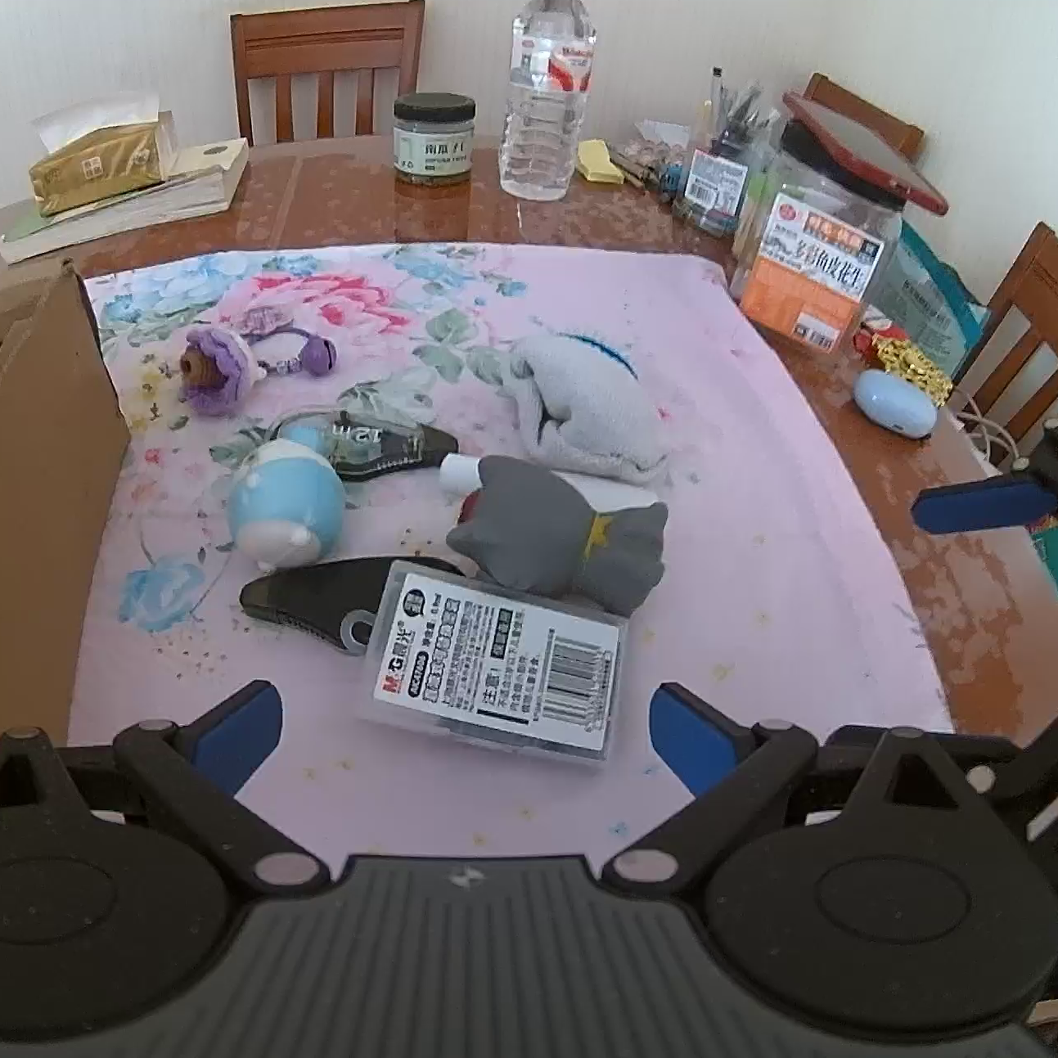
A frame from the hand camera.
- the plastic case near (488, 664) long side: 3.3 in
- the plastic case near (488, 664) - width: 2.1 in
- width across the blue toy near (289, 498): 1.7 in
- the plastic case near (488, 664) depth estimate: 7.7 in
